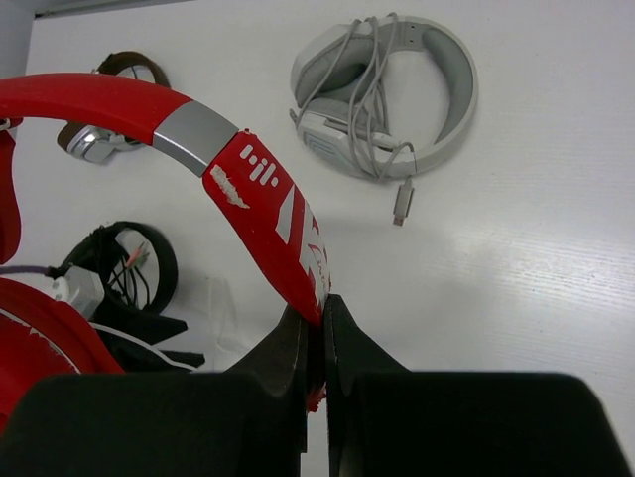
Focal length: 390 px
[request] 9 cm: is the headphones at 340,121 wider than that?
[reply] yep
[request] Could you estimate how far the headphones at 340,121 is from the camera? Reply in plain English.
[reply] That's 40.9 cm.
